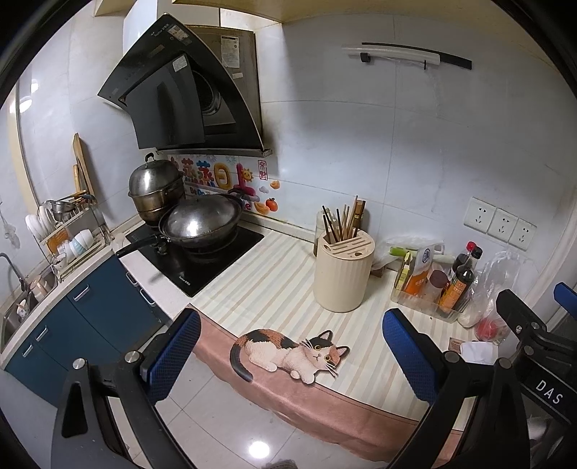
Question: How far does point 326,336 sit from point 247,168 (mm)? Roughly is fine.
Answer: 692

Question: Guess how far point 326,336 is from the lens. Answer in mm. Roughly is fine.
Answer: 547

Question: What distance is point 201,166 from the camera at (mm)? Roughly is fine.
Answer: 1020

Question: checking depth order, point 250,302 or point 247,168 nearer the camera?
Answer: point 250,302

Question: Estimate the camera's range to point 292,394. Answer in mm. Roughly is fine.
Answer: 421

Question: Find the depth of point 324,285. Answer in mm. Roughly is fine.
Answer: 565

